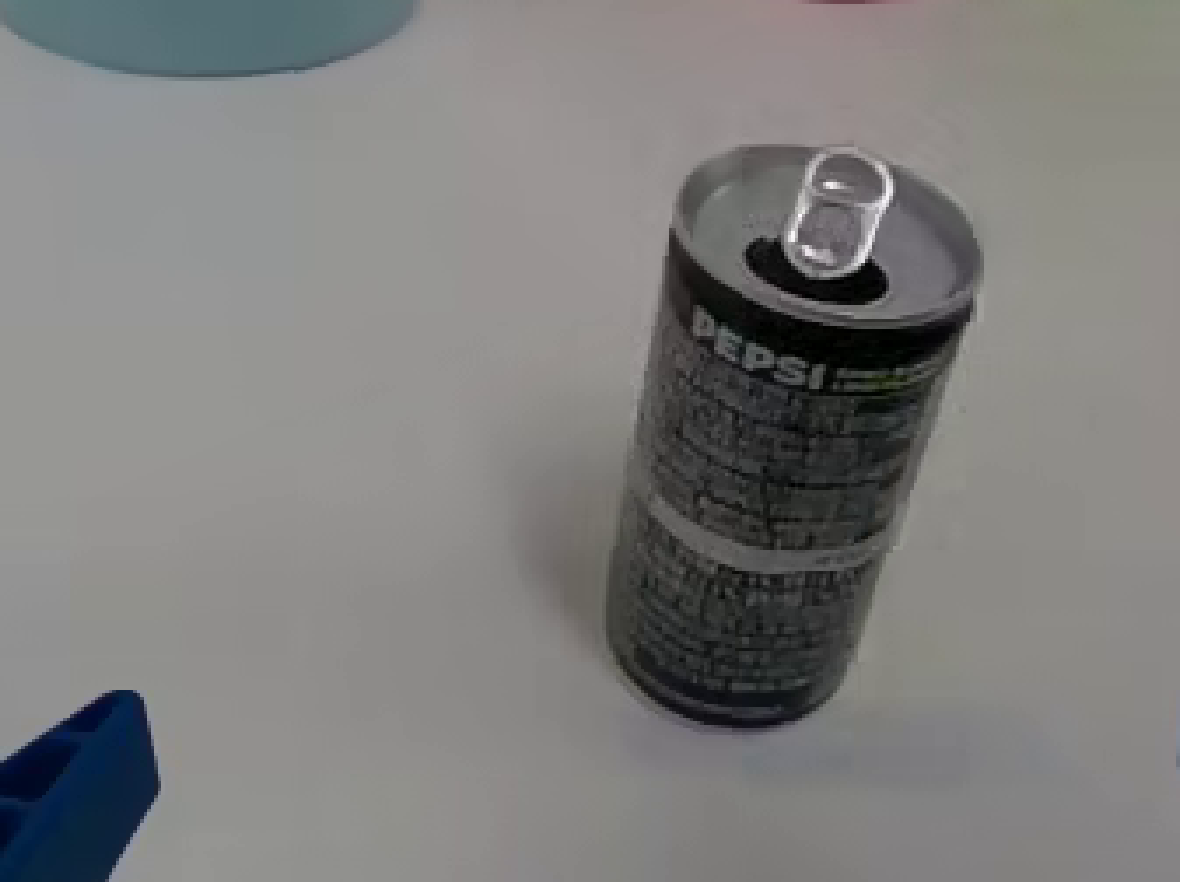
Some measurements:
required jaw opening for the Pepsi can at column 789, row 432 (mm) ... 50
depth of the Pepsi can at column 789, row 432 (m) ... 0.224
